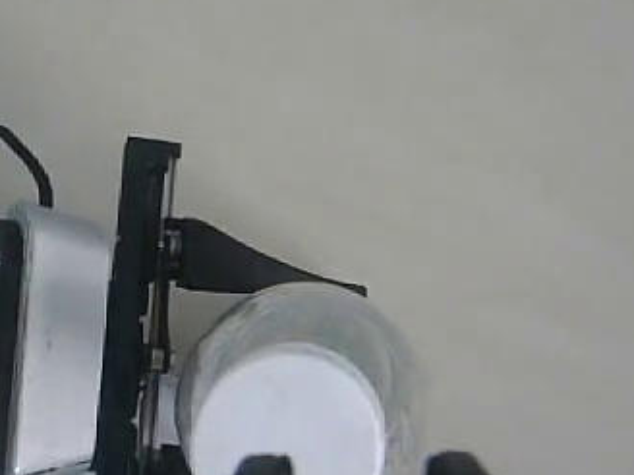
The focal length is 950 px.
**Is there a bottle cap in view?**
yes

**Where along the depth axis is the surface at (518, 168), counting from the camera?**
roughly 44.1 cm

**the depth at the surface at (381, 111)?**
roughly 45.4 cm

